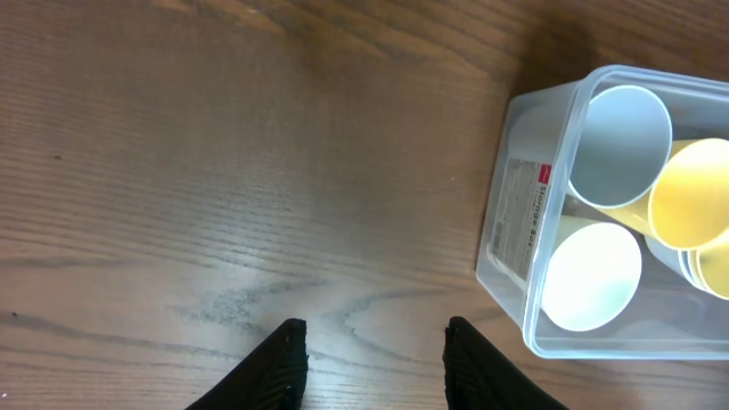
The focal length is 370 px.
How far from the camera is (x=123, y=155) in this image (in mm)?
255

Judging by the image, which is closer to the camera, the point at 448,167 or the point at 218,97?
the point at 218,97

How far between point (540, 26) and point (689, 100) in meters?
0.117

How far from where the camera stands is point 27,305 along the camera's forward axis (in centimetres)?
26.5

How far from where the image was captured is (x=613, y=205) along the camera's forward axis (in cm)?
23.6

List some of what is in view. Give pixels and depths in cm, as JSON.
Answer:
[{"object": "container", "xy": [508, 228], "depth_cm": 27.4}]

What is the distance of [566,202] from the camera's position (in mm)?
272

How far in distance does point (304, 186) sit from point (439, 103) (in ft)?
0.405

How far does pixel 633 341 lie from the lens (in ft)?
0.856

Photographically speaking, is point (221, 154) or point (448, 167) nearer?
point (221, 154)

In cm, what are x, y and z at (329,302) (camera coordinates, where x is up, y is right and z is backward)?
(-8.1, -3.2, -30.9)

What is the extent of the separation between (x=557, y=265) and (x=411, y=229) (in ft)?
0.370

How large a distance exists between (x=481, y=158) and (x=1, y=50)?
33.7 cm

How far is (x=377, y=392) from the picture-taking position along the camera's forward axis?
13.29 inches

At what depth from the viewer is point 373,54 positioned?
0.894 ft

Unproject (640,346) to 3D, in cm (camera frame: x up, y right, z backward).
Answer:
(-9.9, 19.2, -25.7)

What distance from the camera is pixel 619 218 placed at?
10.46 inches
